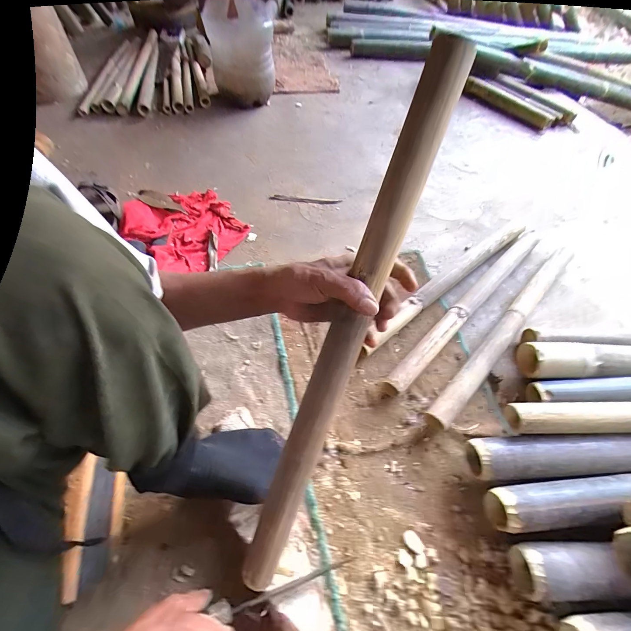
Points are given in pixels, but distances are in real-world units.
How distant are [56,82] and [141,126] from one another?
0.41 m

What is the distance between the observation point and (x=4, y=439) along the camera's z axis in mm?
164

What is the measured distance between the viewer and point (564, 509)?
449mm

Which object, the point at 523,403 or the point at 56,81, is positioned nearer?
the point at 523,403

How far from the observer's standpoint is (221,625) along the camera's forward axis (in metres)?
0.36

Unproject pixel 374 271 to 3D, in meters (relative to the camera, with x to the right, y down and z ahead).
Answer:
(0.063, -0.047, 0.326)

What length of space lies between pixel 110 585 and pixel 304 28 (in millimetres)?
1825

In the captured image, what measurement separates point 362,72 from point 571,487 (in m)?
1.56

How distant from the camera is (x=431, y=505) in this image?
1.710 feet

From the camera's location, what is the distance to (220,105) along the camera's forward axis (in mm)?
1170

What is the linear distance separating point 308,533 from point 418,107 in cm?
60.7

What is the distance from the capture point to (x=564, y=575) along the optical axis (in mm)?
423

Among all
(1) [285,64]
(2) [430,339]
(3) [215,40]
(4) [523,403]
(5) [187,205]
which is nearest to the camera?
(4) [523,403]

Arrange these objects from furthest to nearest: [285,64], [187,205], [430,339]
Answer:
[285,64] → [187,205] → [430,339]

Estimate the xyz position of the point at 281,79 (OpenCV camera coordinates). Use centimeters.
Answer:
(-14.0, -96.9, 125.1)

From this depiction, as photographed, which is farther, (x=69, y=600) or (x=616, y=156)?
(x=616, y=156)

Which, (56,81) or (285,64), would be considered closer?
(56,81)

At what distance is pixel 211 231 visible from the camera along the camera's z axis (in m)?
0.83

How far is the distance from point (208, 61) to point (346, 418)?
4.862 feet

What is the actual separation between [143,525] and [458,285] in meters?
0.81

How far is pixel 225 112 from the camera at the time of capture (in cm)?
113.2

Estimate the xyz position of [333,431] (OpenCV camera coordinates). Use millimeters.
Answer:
(35, 221, 579)

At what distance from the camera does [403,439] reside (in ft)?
1.88
